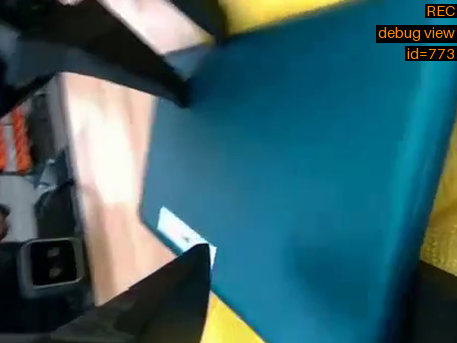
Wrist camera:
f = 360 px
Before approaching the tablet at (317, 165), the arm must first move 0.2 inches to the right and 1.1 inches up.
